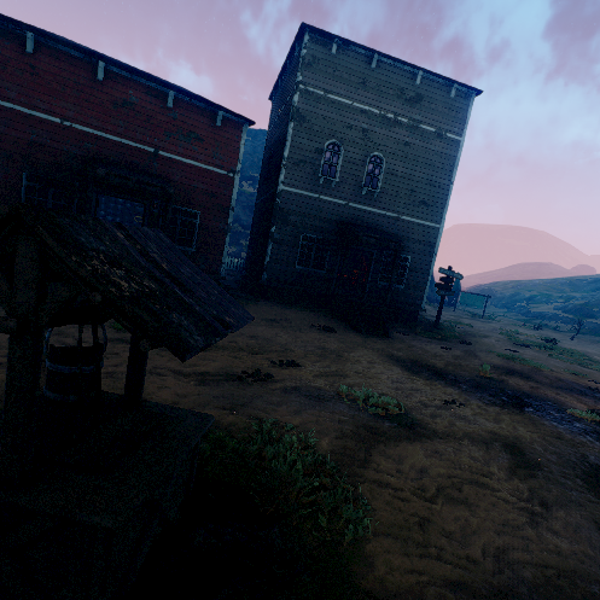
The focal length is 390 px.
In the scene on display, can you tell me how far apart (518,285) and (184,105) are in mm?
71240

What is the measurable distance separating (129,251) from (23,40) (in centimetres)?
1323

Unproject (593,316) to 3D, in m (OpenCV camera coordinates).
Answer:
(34.33, 2.01, 44.12)

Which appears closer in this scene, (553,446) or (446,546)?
(446,546)

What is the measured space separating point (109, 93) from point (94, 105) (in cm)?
61

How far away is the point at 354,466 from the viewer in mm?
4639

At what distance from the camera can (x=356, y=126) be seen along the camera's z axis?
16.8 m

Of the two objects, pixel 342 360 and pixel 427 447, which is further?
pixel 342 360

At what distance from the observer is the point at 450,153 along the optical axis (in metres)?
17.9

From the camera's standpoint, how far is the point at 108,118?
13.0 metres

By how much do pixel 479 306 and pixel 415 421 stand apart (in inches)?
1337

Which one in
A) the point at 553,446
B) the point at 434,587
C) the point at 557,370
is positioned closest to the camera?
the point at 434,587

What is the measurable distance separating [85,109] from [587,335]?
45836mm

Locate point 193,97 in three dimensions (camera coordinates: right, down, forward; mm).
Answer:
(-3696, -7056, 13987)

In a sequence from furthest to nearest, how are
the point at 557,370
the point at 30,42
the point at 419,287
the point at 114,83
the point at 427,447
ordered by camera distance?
the point at 419,287 → the point at 557,370 → the point at 114,83 → the point at 30,42 → the point at 427,447

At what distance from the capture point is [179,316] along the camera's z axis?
2.24 metres

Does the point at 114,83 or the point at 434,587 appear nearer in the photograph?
the point at 434,587

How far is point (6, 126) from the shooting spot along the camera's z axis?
11641 mm

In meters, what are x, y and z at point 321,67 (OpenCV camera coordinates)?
(0.90, -9.40, 16.12)

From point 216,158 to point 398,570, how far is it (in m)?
14.7

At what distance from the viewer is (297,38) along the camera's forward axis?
1649 centimetres

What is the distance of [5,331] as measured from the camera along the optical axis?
1.99 metres

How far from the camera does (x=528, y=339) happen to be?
79.7ft
